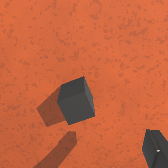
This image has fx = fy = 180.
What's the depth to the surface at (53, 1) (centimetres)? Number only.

13.2

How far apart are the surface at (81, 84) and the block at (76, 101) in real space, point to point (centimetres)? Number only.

1.7

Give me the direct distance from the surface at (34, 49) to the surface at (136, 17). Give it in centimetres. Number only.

8.4

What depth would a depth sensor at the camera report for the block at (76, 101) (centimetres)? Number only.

12.6

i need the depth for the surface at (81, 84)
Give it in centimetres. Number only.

13.8

